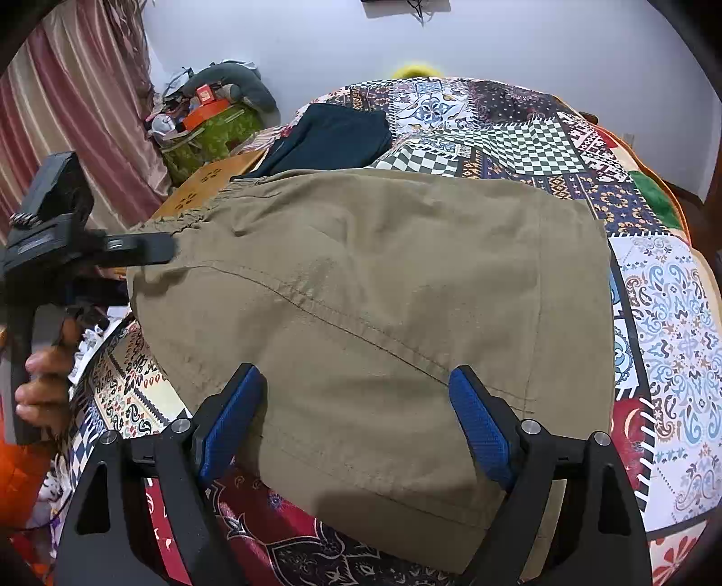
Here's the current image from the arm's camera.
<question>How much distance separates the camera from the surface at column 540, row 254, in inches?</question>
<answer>6</answer>
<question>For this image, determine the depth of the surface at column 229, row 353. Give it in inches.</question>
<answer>5</answer>
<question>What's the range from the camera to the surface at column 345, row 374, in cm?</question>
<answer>12</answer>
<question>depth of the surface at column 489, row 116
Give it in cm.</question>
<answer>44</answer>
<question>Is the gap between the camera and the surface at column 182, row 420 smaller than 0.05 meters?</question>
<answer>No</answer>
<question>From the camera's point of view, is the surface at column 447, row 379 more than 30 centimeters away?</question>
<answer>No</answer>
